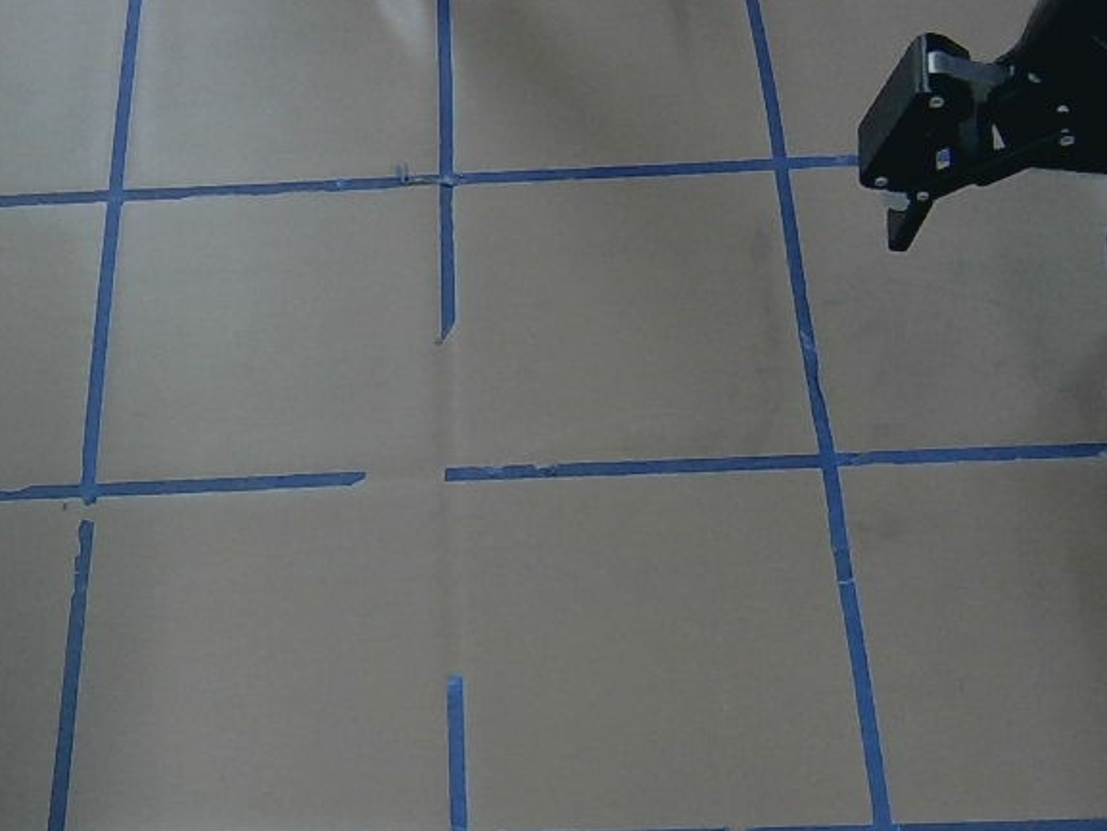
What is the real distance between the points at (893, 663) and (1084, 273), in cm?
31.9
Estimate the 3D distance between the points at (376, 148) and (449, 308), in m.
0.148
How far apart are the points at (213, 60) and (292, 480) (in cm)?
36.8
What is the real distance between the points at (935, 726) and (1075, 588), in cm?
13.1
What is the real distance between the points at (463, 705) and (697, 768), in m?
0.144
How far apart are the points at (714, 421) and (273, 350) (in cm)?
30.5
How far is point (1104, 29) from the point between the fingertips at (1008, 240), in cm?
15.5
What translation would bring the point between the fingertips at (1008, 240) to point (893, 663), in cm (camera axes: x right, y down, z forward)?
3.8, 21.0, 24.7
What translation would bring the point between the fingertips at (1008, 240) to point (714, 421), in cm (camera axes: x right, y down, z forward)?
-5.4, 5.9, 32.2
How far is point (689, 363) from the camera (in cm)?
90.7
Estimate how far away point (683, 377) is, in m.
0.904
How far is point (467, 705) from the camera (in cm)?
81.9
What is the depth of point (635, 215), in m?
0.958
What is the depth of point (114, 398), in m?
0.922
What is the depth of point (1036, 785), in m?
0.779
